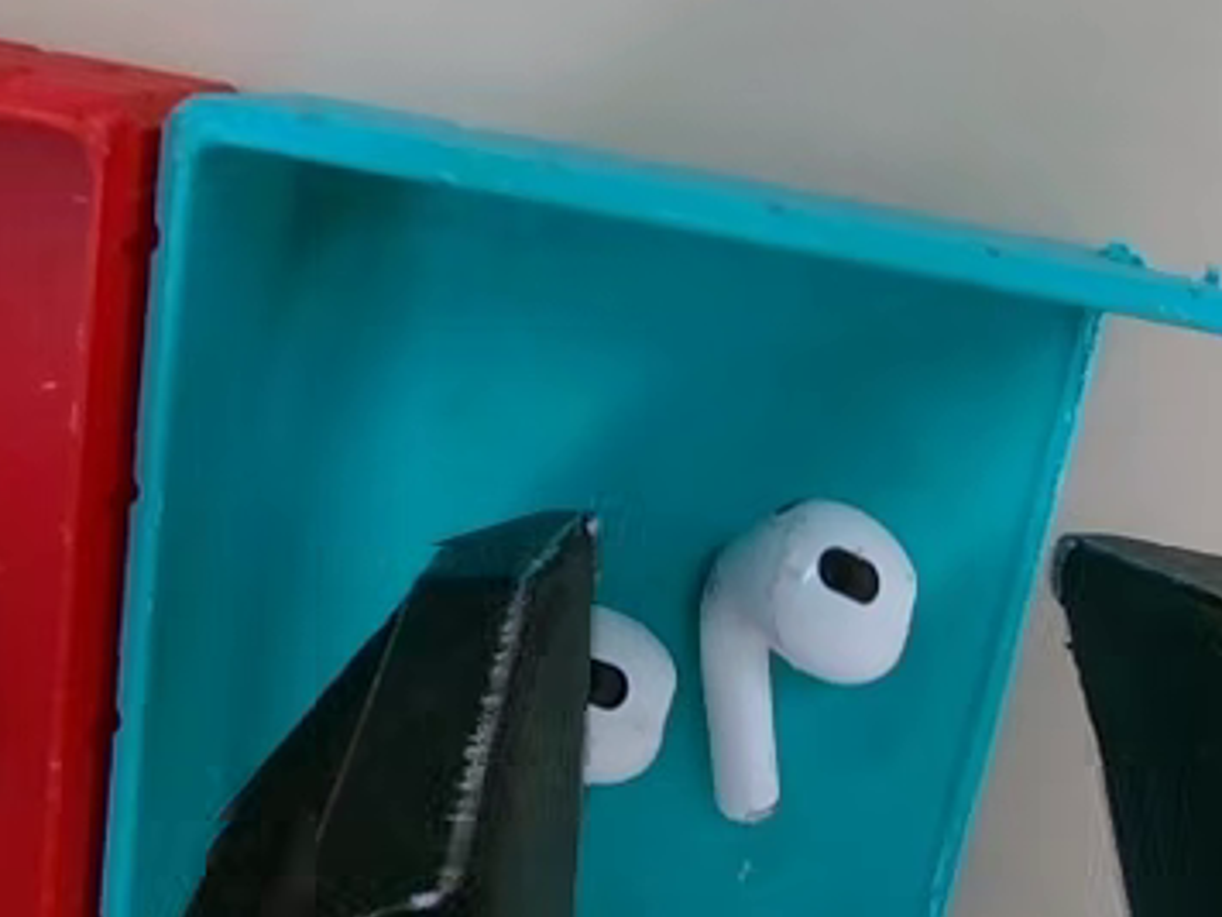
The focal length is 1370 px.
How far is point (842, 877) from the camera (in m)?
0.124
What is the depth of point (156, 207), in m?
0.085
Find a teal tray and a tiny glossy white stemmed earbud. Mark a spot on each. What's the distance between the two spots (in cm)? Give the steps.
Teal tray: at (423, 327), depth: about 11.1 cm
Tiny glossy white stemmed earbud: at (811, 592), depth: about 11.1 cm
Offset in the image plane: about 3.8 cm
Depth offset = 11.1 - 11.1 = 0.0 cm
Total distance = sqrt(offset in the image plane^2 + depth offset^2) = sqrt(3.8^2 + 0.0^2) = 3.8 cm
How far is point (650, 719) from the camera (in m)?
0.114
